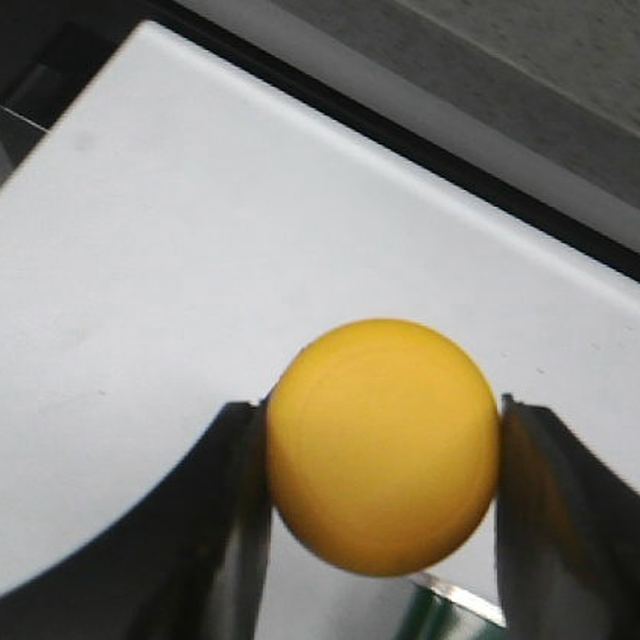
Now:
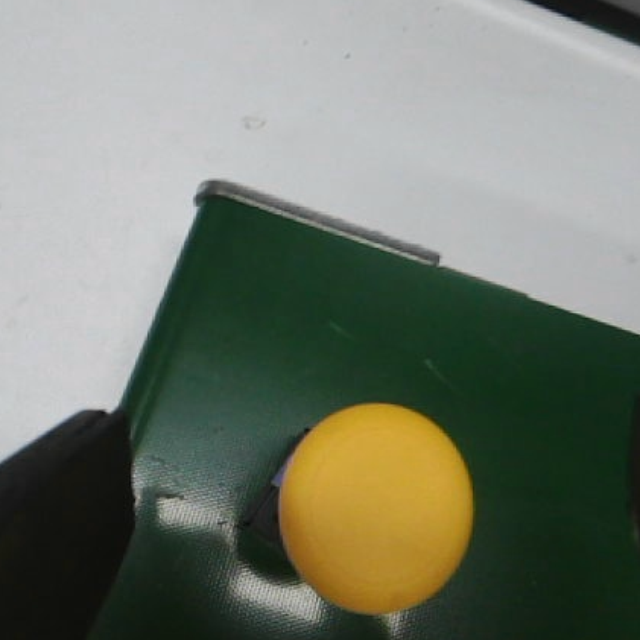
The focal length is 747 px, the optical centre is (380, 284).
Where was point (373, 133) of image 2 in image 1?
hidden
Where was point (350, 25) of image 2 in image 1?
[551, 340]
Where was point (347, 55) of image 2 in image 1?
[546, 372]
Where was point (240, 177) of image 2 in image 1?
hidden
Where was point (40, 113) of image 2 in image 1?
hidden
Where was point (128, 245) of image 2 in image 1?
hidden
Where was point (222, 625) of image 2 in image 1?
out of view
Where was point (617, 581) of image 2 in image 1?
out of view
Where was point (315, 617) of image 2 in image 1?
out of view
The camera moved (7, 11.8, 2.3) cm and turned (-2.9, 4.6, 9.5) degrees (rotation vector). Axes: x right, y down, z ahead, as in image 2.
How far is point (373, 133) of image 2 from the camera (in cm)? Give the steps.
Same point in image 1: hidden, so can't triangulate
Depth by eye ≈ 33.3 cm
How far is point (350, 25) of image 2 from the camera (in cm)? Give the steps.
Same point in image 1: (551, 340)
Lens distortion: small
Corrected for the turn = (551, 340) rotated by (2.9, -4.6, -9.5) degrees = (493, 278)
Parallax in y = 278 − 25 = 253 px
Pixels from centre = 278 − 284 = -6 px
Depth = (focal length × move down − pixels from centre × move ahead) / parallax = (747 × 11.8 − (-6) × 2.3) / 253 = (8814.6 − (-13.8)) / 253 = 8828.4 / 253 = 34.9 cm
